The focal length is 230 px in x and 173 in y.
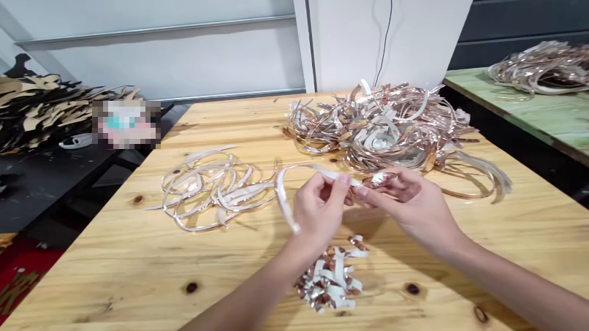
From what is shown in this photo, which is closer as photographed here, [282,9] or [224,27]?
[282,9]

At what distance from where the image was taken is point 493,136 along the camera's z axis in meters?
0.729

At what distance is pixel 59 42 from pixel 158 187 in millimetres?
751

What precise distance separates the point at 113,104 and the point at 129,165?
12.26 inches

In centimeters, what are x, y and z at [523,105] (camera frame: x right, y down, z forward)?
(58.1, -20.1, 53.4)

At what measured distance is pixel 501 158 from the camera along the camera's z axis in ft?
1.438

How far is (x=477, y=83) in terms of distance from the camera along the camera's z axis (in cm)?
64.7

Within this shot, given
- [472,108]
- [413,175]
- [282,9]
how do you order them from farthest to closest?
[472,108], [282,9], [413,175]

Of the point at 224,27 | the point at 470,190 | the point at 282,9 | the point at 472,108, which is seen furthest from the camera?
the point at 472,108

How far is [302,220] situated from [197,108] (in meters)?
0.674

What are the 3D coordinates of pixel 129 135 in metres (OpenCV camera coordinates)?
(-0.386, -0.097, 0.549)

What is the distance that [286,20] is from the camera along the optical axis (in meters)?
0.581

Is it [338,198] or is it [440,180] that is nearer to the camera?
[338,198]

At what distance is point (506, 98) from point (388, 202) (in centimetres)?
62.2

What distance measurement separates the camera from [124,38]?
67.0 centimetres

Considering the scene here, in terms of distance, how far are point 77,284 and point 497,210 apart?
59.9 cm

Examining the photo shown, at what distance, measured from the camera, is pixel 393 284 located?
0.308m

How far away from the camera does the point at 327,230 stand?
288 millimetres

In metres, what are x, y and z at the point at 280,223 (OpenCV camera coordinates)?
(-0.022, 0.116, 0.392)

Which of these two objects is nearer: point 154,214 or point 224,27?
point 154,214

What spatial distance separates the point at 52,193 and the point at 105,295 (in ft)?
0.959

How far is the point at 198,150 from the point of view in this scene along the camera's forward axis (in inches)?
22.28

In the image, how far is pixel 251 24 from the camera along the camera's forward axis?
2.011ft
